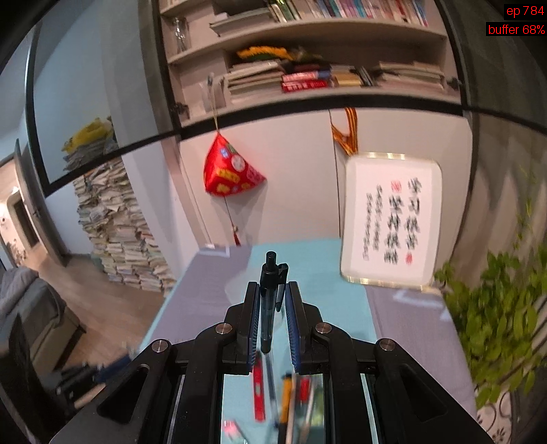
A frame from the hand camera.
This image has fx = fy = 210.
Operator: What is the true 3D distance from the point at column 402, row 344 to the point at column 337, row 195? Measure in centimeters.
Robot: 50.9 centimeters.
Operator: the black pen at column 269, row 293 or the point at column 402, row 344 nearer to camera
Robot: The black pen at column 269, row 293.
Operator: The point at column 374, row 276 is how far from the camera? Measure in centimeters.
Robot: 36.6 centimeters.
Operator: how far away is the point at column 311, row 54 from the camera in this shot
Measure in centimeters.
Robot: 53.2 centimeters.
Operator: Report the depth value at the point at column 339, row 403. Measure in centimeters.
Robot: 4.2 centimeters.
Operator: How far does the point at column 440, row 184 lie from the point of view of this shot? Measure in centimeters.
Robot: 28.1 centimeters.
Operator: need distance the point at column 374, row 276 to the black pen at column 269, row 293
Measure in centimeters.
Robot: 32.1 centimeters.
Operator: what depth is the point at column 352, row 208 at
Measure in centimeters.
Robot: 37.1 centimeters.
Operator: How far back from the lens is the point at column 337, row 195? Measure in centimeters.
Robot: 66.2 centimeters.
